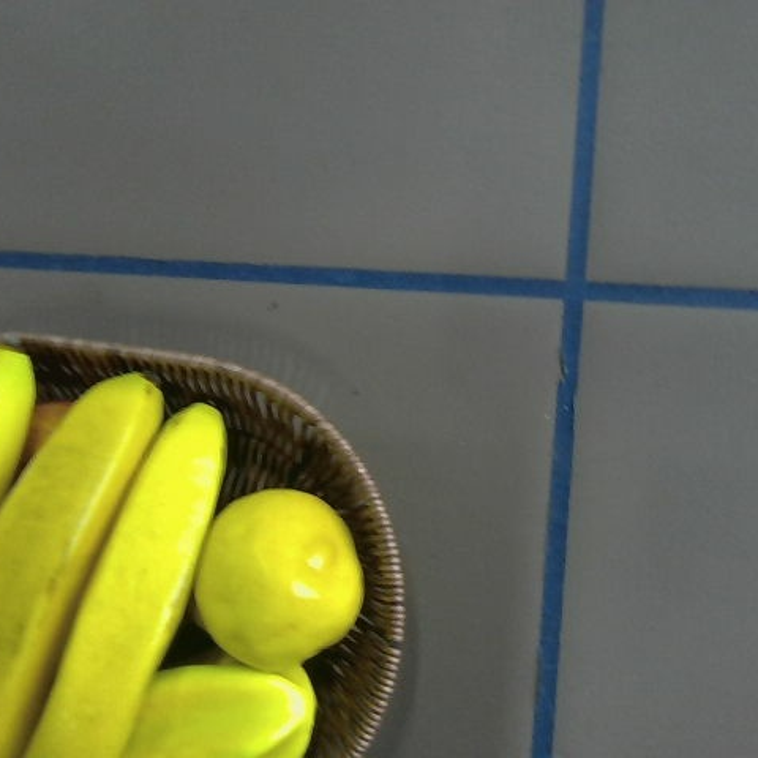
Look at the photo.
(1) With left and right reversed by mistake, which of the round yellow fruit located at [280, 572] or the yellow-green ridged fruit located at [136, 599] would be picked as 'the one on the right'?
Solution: the yellow-green ridged fruit
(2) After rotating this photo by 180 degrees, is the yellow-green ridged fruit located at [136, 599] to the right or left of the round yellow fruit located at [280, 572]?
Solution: right
